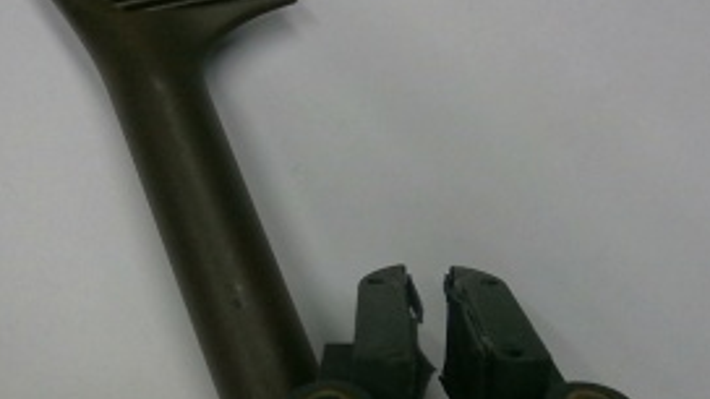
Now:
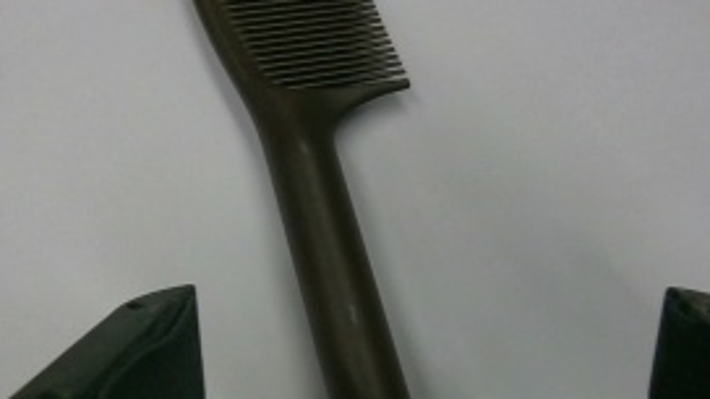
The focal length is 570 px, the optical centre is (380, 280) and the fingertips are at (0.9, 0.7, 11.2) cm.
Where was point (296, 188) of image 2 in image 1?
[152, 136]
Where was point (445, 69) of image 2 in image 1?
out of view
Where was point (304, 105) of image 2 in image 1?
[155, 31]
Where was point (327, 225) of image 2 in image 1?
[198, 179]
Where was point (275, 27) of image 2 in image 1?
out of view
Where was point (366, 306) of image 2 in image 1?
[258, 280]
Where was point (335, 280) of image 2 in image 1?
[214, 250]
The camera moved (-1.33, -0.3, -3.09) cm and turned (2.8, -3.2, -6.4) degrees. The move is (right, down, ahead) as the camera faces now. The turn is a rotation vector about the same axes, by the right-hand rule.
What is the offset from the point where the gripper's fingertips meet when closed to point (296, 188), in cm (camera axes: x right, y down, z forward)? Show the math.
Match in image 1: (152, 136)
Lens distortion: small
Corrected for the turn = (152, 136) rotated by (-2.8, 3.2, 6.4) degrees = (206, 146)
Shift in x = 206 - 296 = -90 px
Pixels from centre = 206 - 380 = -174 px
Depth = (focal length · move right - pixels from centre · move ahead) / shift = (570 · (-1.33) - (-174) · (-3.09)) / (-90) = (-758.1 - 537.66) / (-90) = -1295.76 / (-90) = 14.4 cm
Right of the camera = (x - centre x) · depth / focal length = (296 - 380) · 14.4 / 570 = -2.1 cm
Down from the camera = (y - centre y) · depth / focal length = (188 - 280) · 14.4 / 570 = -2.3 cm
From the fingertips = (right, down, depth) - fingertips = (-2.1, -2.3, 14.4) - (0.9, 0.7, 11.2) = (-3.0, -3.0, 3.2) cm
Would the fingertips close on that exact spot? no
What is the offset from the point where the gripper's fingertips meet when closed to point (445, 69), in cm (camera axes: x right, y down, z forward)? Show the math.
Match in image 1: out of view, so can't triangulate
Depth by eye ≈ 17.0 cm
Right of the camera = (x - centre x) · depth / focal length = (445 - 380) · 17.0 / 570 = 1.9 cm
Down from the camera = (y - centre y) · depth / focal length = (69 - 280) · 17.0 / 570 = -6.3 cm
From the fingertips = (right, down, depth) - fingertips = (1.9, -6.3, 17.0) - (0.9, 0.7, 11.2) = (1.0, -7.0, 5.8) cm
Would the fingertips close on that exact spot? no
